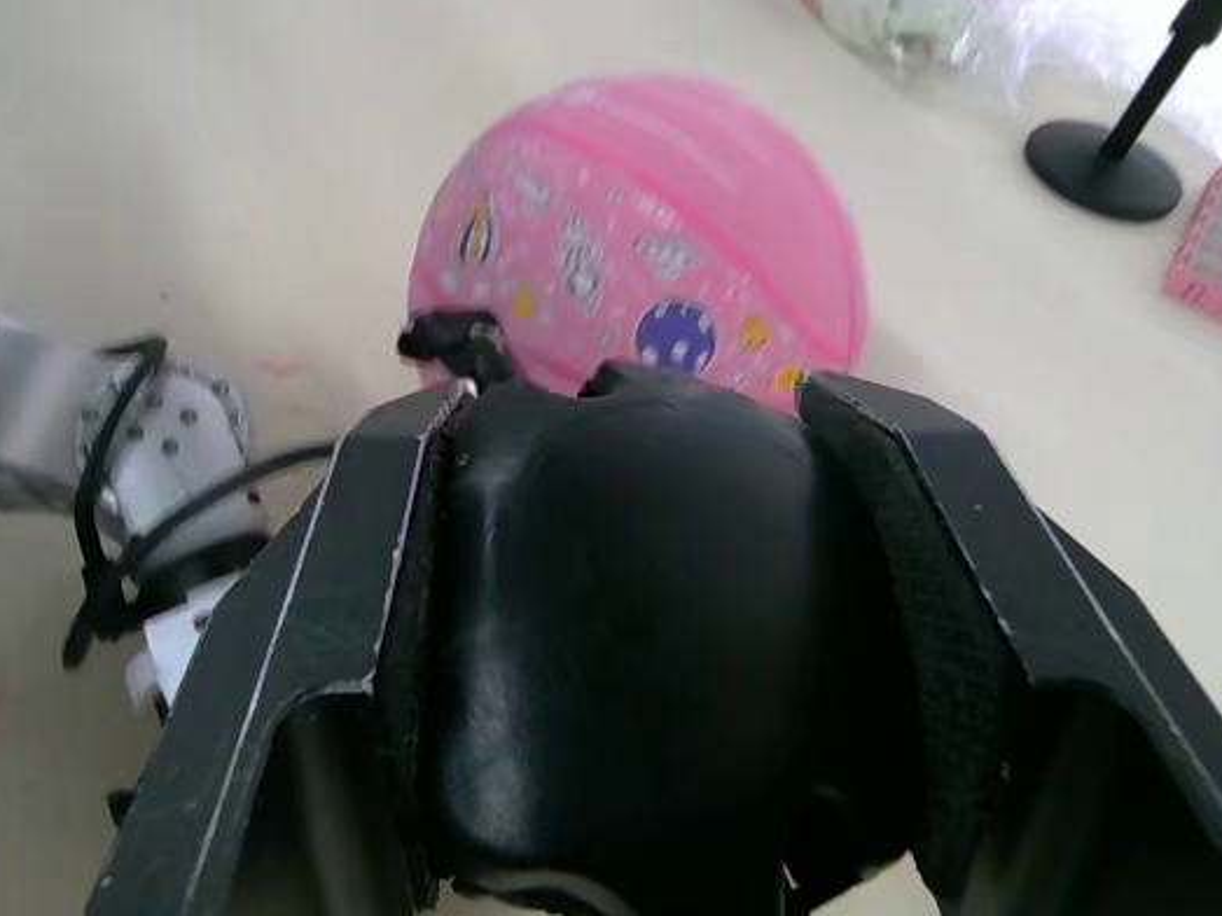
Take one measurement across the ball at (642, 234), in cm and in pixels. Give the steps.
True size ≈ 16.0 cm
Opposite edges: (425, 217), (861, 253)
Size in the image = √((861 − 425)² + (253 − 217)²) = 437 px
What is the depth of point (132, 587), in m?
0.30
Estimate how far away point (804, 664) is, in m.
0.07
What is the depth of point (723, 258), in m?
0.29
